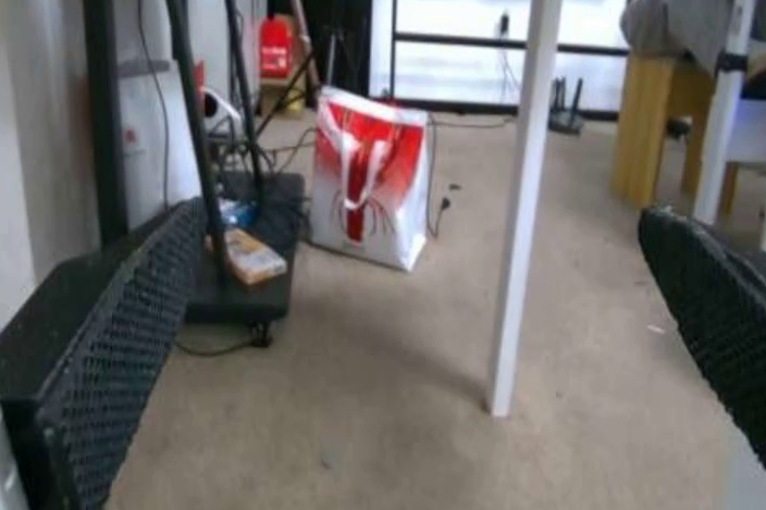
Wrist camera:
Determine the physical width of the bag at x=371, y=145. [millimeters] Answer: 298
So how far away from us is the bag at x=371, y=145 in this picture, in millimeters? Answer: 1320
